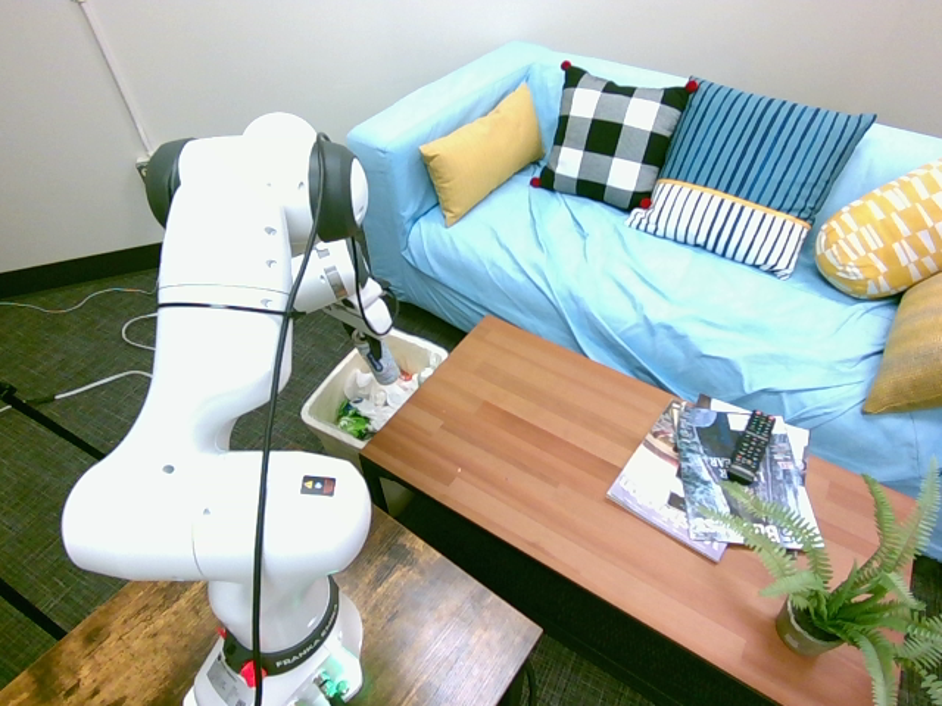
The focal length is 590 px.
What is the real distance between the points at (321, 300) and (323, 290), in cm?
2.0
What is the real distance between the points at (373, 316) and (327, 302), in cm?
12.1
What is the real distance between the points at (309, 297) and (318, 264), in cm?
5.7
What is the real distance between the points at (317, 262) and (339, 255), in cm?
3.8
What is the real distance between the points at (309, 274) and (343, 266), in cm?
5.6
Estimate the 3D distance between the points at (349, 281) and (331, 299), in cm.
4.4
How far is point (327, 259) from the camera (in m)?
0.964
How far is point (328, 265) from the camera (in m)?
0.962
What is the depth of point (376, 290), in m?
1.088
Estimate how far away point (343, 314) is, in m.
1.167
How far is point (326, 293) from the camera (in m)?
0.972
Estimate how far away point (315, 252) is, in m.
0.978
